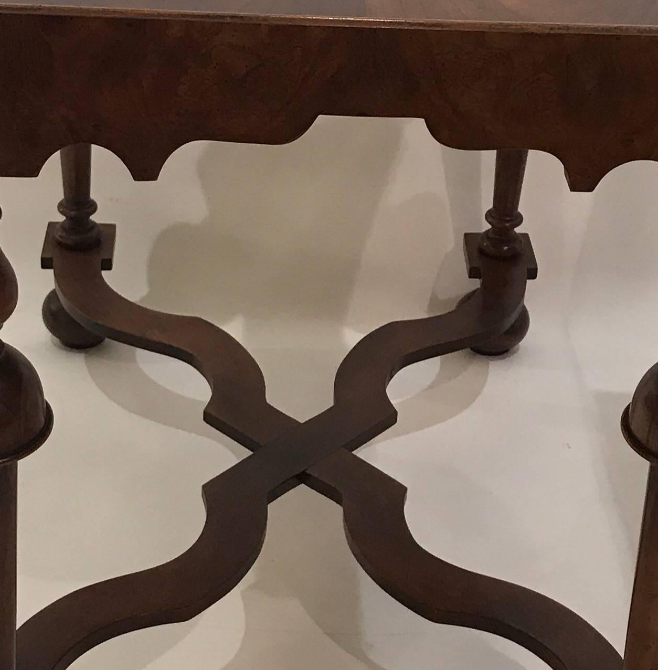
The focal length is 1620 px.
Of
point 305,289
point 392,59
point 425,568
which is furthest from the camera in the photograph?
point 305,289

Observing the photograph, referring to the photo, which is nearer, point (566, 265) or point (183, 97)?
point (183, 97)

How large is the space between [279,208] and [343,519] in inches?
20.2

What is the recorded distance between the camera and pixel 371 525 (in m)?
1.19

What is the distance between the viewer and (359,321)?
1639 millimetres

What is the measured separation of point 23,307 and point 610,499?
63 centimetres

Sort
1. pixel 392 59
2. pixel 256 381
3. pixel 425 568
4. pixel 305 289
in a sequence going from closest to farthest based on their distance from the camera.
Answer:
pixel 392 59 < pixel 425 568 < pixel 256 381 < pixel 305 289

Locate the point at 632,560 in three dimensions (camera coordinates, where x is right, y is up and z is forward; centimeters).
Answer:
(25, -19, 132)

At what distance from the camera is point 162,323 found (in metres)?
1.42

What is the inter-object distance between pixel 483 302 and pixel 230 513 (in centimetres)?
42

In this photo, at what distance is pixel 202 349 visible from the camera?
138 centimetres

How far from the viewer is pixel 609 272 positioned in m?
1.69

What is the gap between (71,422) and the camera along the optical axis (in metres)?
1.45

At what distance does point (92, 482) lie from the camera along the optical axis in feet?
4.54

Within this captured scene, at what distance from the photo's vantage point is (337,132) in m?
1.66

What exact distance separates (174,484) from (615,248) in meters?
0.57

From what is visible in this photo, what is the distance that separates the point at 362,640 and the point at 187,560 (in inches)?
7.1

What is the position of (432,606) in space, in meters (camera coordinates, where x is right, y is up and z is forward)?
(0.07, -0.19, 1.12)

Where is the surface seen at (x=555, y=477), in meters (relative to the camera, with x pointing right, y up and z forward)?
(0.20, -0.12, 1.41)

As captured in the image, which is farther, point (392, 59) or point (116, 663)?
point (116, 663)

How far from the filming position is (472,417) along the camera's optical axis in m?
1.49

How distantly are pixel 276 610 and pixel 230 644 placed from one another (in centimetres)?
5

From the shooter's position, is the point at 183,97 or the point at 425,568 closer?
the point at 183,97
